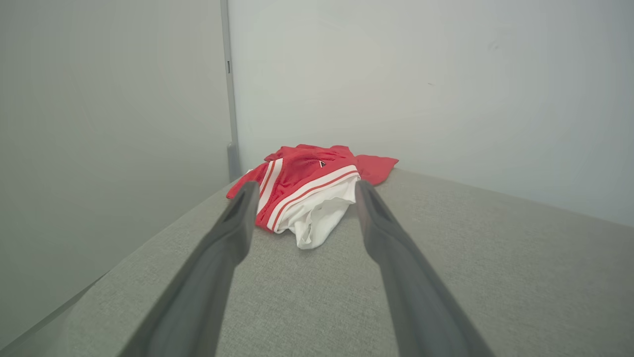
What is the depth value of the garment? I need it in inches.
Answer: 13
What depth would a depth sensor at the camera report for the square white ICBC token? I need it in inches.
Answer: no square white ICBC token in this image
